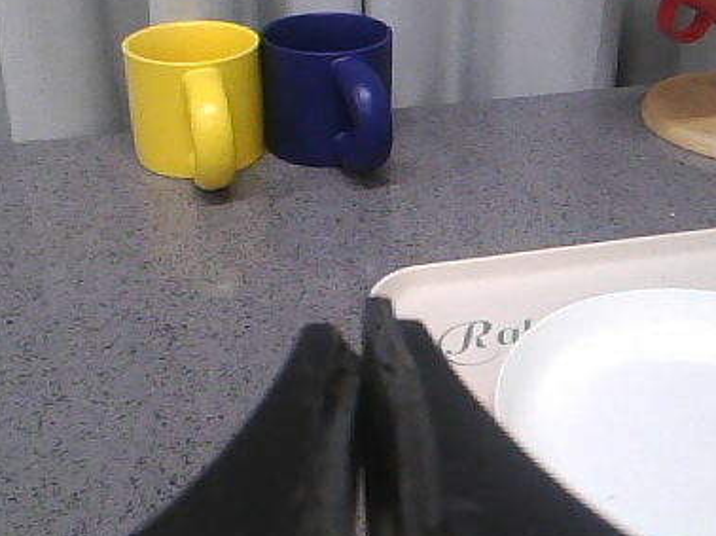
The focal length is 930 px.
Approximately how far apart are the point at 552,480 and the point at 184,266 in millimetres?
450

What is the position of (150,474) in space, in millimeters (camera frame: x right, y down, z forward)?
(-83, 82, 385)

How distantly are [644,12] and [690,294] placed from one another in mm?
346

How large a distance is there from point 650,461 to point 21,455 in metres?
0.26

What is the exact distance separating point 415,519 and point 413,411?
0.01 metres

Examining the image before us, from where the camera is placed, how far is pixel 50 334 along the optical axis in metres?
0.47

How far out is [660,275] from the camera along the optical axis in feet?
1.62

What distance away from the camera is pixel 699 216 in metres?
0.55

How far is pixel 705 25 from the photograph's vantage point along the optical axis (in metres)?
0.59

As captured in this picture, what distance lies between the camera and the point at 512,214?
0.56 meters

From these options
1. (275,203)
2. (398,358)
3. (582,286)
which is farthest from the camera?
(275,203)

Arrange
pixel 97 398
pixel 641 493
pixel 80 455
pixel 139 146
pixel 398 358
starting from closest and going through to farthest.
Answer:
pixel 398 358 < pixel 641 493 < pixel 80 455 < pixel 97 398 < pixel 139 146

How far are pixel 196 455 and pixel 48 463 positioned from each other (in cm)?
6.0

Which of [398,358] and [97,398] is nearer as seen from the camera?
[398,358]

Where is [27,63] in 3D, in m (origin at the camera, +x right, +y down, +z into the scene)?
(-0.228, -0.141, 0.632)

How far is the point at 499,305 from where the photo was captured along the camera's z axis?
1.561 ft

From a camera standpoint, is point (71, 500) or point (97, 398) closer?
point (71, 500)

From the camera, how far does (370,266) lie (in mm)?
514

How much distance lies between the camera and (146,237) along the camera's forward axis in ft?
1.78

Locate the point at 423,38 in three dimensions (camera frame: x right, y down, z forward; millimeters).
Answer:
(49, -171, 680)

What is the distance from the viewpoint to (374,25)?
0.63m

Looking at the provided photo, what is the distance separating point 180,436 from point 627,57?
49.8 cm

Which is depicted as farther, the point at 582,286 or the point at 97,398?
the point at 582,286
